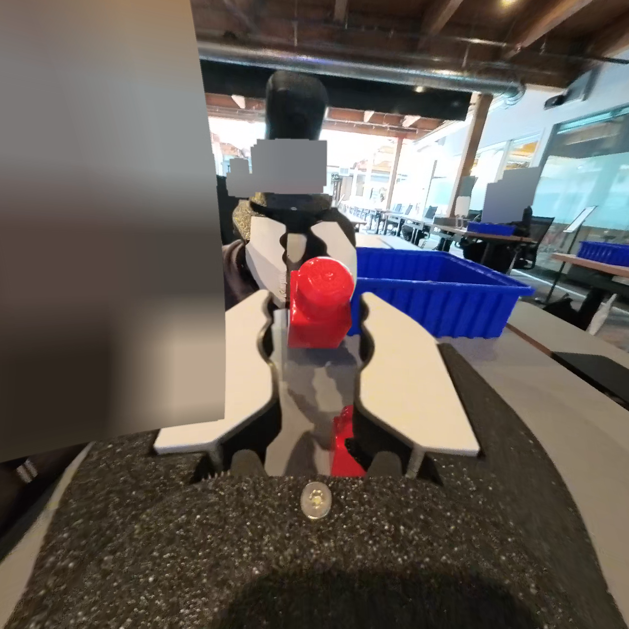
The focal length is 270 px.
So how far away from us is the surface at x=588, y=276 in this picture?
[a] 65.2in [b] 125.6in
a

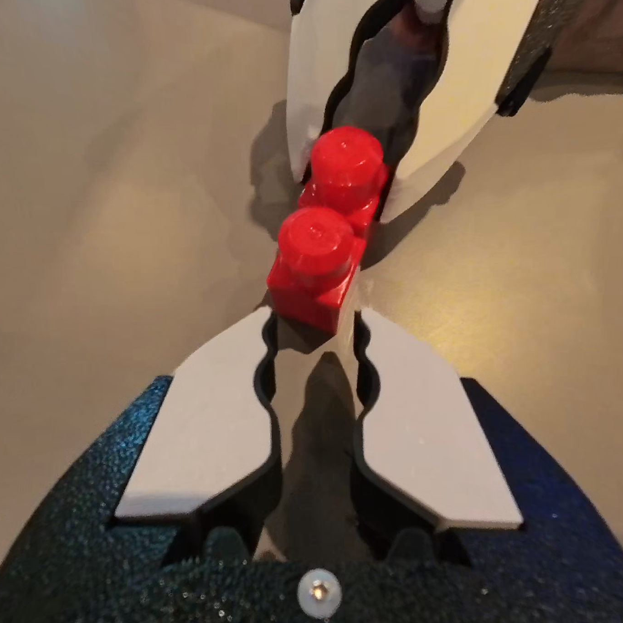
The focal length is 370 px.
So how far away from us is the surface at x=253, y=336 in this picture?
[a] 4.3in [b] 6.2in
a

